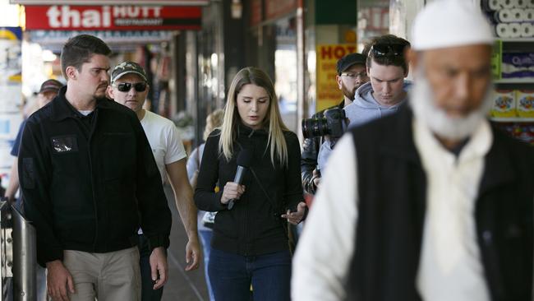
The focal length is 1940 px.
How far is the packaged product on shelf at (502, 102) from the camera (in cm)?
1745.3
